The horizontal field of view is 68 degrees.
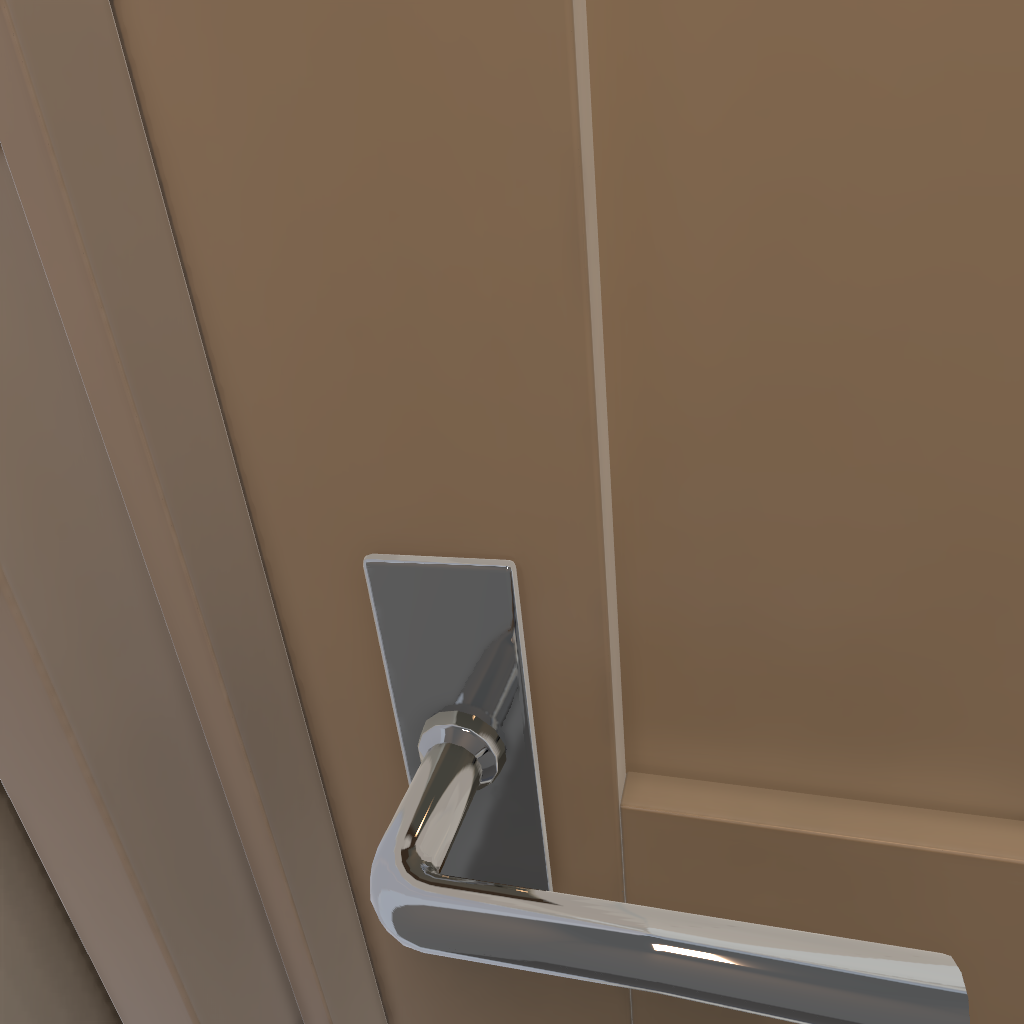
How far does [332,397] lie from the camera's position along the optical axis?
186mm

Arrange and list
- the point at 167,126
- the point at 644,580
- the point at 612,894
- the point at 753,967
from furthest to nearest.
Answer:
the point at 612,894 → the point at 644,580 → the point at 167,126 → the point at 753,967

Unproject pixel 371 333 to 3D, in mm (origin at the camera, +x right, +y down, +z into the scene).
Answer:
(-32, -41, 175)

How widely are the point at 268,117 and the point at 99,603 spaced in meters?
0.11

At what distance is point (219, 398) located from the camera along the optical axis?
19.5 centimetres

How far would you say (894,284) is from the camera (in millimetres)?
154

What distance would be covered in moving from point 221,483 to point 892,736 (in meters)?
0.19

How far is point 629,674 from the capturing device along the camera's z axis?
0.21 metres

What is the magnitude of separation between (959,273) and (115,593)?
195 mm

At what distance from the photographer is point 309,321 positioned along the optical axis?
0.18 m

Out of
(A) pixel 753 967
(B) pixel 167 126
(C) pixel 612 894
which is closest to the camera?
(A) pixel 753 967

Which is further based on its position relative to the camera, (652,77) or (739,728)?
(739,728)

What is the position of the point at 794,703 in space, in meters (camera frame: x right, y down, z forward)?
(0.076, 0.051, 0.203)

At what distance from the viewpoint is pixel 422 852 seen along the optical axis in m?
0.18

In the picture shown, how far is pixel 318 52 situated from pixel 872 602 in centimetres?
17.3

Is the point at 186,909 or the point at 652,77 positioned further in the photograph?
the point at 186,909

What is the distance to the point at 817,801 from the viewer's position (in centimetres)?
21.2

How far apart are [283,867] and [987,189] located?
0.24 meters

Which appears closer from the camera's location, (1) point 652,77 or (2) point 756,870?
(1) point 652,77

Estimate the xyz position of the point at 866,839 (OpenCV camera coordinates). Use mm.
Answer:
(93, 86, 199)

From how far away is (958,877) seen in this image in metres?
0.20

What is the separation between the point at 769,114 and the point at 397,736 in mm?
187

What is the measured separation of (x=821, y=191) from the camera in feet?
0.49
